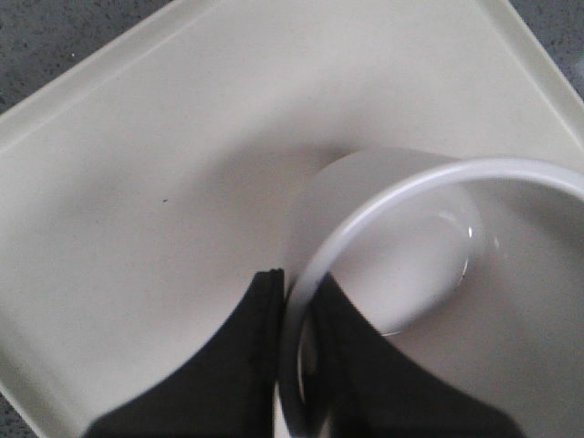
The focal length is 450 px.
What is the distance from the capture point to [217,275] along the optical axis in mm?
219

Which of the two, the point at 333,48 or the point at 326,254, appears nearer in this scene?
the point at 326,254

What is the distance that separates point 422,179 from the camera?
97 millimetres

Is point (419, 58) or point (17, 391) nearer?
point (17, 391)

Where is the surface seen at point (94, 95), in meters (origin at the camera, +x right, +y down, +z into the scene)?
(-0.094, -0.049, 0.214)

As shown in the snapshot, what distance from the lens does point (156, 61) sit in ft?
0.724

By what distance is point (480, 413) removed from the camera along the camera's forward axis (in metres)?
0.060

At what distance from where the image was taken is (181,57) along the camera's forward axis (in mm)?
223

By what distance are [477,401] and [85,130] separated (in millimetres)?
203

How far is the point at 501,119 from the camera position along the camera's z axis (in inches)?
9.81

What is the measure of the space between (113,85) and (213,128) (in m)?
0.051

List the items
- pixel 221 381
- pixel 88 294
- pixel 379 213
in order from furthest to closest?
1. pixel 88 294
2. pixel 379 213
3. pixel 221 381

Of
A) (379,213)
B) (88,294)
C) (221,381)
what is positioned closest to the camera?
(221,381)

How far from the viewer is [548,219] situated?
142mm

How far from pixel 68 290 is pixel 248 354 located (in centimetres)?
16.3

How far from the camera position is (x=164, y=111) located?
220 millimetres

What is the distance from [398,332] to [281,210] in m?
0.080

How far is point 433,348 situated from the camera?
0.576ft

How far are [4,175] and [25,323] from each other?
0.068 meters

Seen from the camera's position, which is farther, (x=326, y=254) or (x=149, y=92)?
(x=149, y=92)

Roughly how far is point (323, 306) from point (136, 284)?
0.469ft

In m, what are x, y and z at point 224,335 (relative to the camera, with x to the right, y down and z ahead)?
(-0.013, 0.026, 0.084)

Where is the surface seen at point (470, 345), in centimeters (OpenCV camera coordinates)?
(6.6, 5.5, 16.8)
